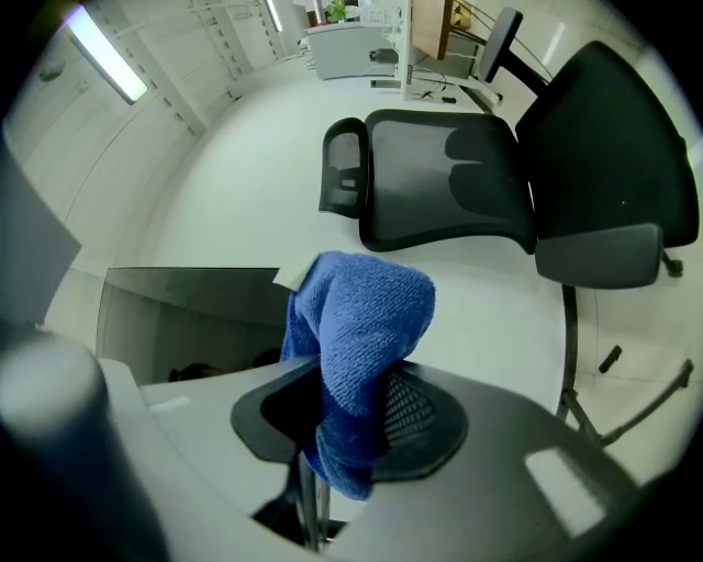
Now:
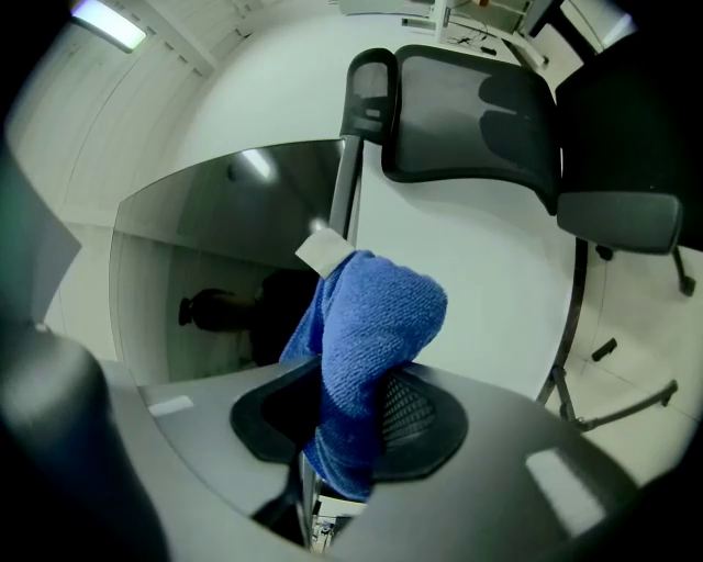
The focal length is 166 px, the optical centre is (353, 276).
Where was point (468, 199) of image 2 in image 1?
[448, 255]
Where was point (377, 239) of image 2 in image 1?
hidden
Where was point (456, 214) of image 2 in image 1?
[438, 273]
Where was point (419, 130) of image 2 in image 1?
[392, 193]
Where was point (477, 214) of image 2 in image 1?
[458, 269]
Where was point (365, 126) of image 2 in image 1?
[341, 200]
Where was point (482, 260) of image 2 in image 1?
[471, 313]
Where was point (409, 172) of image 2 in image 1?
[387, 241]
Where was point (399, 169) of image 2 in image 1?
[377, 239]
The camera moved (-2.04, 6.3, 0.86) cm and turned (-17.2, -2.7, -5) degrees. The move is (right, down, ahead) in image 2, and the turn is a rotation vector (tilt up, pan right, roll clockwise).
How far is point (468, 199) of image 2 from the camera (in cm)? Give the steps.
Match in image 1: (448, 255)
Lens distortion: too large to triangulate
Depth ~ 44.1 cm
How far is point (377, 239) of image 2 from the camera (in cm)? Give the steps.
Match in image 1: hidden, so can't triangulate
Depth ~ 51.5 cm
